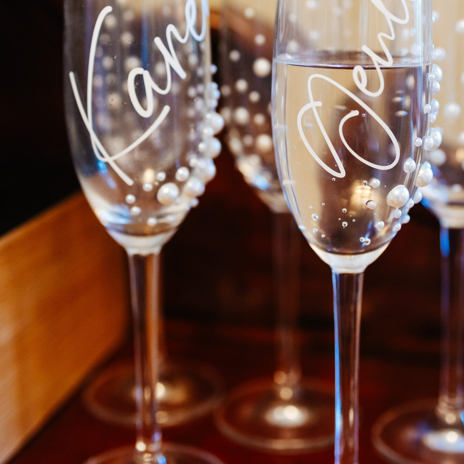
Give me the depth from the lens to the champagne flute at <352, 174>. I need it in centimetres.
43.5
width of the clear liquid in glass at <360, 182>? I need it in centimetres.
4.7
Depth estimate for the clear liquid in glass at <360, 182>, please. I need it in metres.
0.437
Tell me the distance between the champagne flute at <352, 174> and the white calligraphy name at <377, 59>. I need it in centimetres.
3.8
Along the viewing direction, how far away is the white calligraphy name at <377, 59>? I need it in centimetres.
43.1
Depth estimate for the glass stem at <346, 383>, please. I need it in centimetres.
47.8
